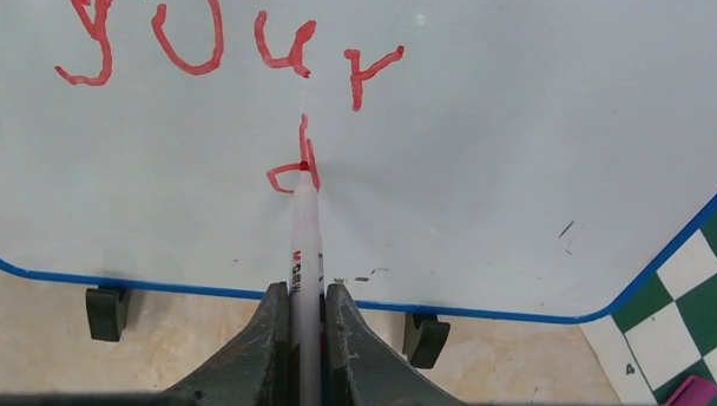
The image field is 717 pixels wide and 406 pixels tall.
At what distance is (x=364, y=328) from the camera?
0.104 meters

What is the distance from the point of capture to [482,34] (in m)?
0.150

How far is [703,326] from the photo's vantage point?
0.971 ft

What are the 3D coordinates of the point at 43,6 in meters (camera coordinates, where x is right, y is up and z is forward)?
(-0.088, 0.055, 0.139)

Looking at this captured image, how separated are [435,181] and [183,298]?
0.471 ft

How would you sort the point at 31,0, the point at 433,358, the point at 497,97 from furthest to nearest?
the point at 433,358
the point at 497,97
the point at 31,0

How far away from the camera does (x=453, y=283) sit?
0.769 ft

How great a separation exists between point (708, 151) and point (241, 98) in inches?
6.39

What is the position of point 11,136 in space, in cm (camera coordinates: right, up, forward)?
(-12.0, 2.3, 16.8)

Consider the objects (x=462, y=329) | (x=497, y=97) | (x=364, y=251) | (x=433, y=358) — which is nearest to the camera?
(x=497, y=97)

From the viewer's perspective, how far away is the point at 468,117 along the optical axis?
170mm

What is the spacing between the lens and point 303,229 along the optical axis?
160 mm

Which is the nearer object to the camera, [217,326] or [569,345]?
[217,326]

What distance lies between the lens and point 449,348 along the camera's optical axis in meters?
0.270

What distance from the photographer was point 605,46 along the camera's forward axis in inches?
6.07

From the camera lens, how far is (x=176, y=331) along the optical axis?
24.9cm

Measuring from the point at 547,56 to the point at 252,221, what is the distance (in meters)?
0.120

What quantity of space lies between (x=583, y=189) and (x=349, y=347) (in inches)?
5.45

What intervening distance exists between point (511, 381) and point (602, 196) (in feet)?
0.407

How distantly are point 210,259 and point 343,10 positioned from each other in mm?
124

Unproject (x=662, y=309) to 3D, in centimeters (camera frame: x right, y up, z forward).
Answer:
(17.0, -6.0, 29.2)

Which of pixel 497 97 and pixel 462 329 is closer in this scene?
pixel 497 97

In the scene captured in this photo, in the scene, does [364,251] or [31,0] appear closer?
[31,0]
